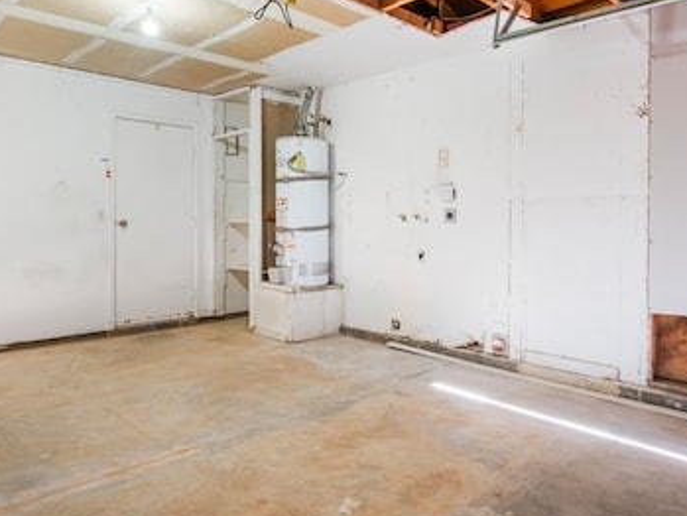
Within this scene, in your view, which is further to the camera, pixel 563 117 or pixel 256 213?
pixel 256 213

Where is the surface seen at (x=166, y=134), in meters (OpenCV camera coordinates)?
(-1.93, -1.38, 5.95)

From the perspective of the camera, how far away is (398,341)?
4.94 meters

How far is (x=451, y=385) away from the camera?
3.73 m

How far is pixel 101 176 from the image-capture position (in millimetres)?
5557

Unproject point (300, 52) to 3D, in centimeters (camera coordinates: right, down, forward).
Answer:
(-34, -174, 435)

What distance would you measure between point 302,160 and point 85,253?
93.1 inches

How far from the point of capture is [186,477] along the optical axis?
8.31ft

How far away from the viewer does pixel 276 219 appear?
5.50 meters

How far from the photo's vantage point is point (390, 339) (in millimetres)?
5024

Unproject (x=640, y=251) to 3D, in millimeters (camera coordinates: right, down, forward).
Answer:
(1993, -46, 3234)

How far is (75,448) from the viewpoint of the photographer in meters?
2.91

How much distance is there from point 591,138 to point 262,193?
3.44 m

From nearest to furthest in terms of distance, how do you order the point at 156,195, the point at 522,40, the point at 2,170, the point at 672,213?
the point at 672,213 → the point at 522,40 → the point at 2,170 → the point at 156,195

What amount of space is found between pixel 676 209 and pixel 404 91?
2633 mm

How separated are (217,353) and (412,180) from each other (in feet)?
7.74

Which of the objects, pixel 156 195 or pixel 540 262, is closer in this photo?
pixel 540 262

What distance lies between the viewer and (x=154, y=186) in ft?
19.4

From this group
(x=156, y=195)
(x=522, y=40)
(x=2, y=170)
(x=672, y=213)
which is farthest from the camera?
(x=156, y=195)

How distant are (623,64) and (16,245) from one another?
535 centimetres

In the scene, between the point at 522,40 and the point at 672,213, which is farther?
the point at 522,40

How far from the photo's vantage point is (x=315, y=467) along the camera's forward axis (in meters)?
2.56

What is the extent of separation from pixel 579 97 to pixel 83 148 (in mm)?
4669
